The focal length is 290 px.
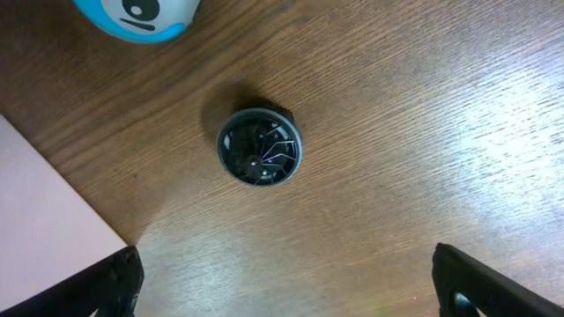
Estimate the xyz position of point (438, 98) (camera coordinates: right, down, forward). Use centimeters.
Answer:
(9.6, -3.6, 17.1)

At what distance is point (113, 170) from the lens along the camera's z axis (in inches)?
8.73

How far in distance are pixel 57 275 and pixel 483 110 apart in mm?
399

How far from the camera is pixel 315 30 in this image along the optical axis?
0.162 meters

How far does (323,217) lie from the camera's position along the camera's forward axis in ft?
0.721

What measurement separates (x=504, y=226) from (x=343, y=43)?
0.581ft

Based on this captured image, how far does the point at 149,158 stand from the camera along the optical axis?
213 mm

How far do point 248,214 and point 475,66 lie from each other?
0.179 m

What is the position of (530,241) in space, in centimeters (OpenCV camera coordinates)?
(18.6, 6.2, 20.9)

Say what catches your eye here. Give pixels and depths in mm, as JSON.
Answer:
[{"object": "black disc", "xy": [260, 147], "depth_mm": 169}]

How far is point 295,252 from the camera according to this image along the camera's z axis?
239 mm

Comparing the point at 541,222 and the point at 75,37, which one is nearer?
the point at 75,37

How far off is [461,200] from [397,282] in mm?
91

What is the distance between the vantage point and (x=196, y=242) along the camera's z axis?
0.247 metres

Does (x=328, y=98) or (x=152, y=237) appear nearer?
(x=328, y=98)

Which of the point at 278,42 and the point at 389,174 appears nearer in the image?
the point at 278,42

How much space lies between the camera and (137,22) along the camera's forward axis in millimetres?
121

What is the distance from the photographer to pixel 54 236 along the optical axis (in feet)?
0.865
